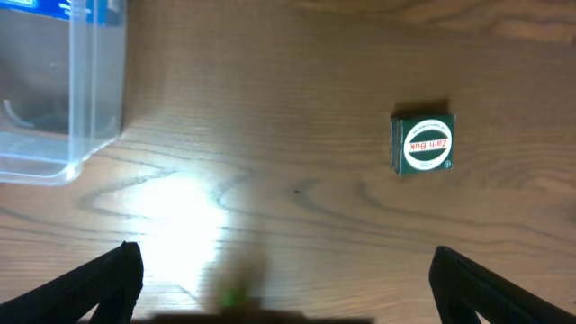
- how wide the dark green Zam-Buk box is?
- 64 millimetres
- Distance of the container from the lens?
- 276 millimetres
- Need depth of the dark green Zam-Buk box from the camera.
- 314 millimetres
